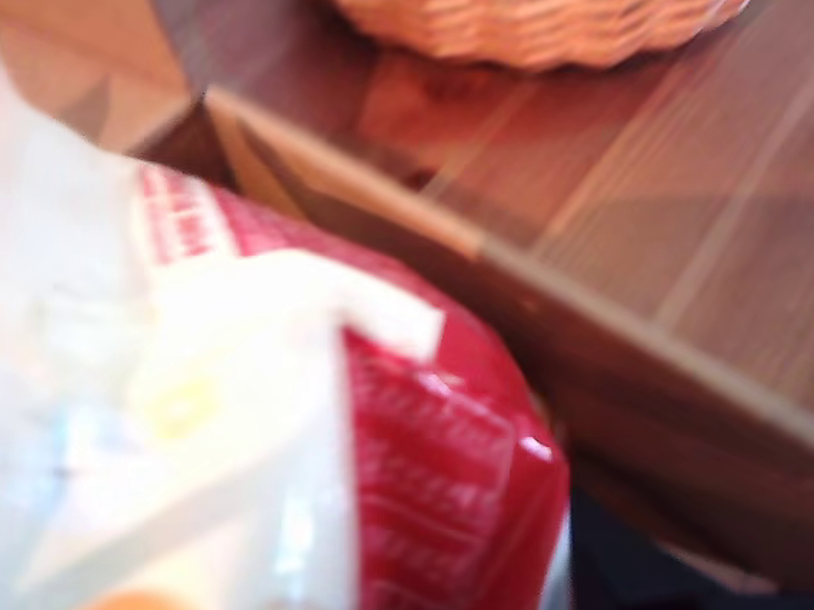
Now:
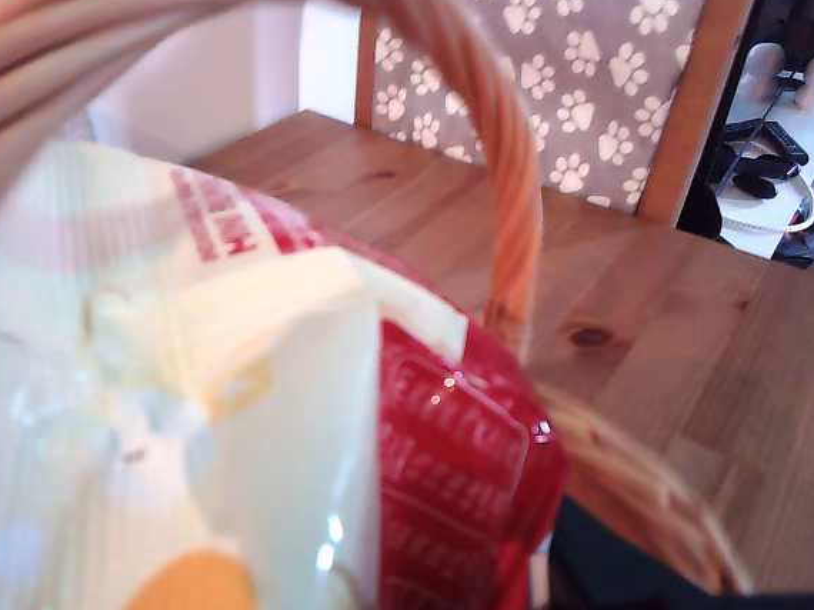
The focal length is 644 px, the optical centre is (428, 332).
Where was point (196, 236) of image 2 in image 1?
moved
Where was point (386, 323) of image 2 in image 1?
moved
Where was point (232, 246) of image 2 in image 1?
moved
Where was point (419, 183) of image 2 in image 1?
out of view
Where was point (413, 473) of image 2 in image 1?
moved
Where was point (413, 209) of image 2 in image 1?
out of view
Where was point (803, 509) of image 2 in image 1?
out of view
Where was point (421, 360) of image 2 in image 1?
moved
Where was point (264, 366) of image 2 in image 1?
moved
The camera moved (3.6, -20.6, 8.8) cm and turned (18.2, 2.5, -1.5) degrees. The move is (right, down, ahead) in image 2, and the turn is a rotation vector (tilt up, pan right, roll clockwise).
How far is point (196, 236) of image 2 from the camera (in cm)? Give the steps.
Same point in image 1: it moved, so can't triangulate
Estimated depth ≈ 10.1 cm
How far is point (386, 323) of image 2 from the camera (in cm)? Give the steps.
Same point in image 1: it moved, so can't triangulate
Estimated depth ≈ 9.1 cm
